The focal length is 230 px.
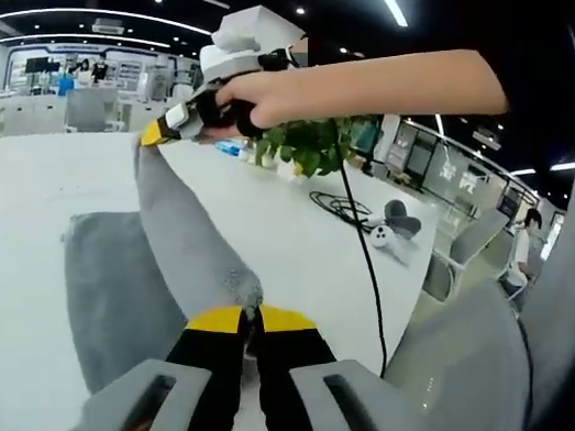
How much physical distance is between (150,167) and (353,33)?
13.916 feet

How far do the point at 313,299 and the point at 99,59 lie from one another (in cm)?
666.6

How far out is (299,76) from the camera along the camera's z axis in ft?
0.627

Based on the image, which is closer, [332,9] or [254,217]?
[254,217]

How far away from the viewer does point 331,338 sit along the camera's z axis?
0.283 m

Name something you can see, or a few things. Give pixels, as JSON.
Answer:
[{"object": "gray towel", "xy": [175, 246]}]

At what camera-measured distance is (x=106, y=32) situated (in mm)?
2971

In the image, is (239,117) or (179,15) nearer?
(239,117)

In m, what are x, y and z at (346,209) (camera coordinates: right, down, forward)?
(0.208, -0.019, 0.797)

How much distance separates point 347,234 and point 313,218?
0.103 meters

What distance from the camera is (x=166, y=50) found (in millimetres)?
4296

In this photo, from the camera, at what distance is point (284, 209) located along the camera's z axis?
2.020 feet

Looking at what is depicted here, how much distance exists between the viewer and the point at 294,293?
34.5cm

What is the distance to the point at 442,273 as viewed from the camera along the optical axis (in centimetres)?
113.7

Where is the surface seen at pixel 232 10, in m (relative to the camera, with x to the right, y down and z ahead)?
(-0.858, -3.653, 2.868)

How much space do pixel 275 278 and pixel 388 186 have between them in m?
1.461

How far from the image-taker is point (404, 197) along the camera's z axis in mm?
1432

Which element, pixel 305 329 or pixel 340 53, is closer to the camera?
pixel 305 329
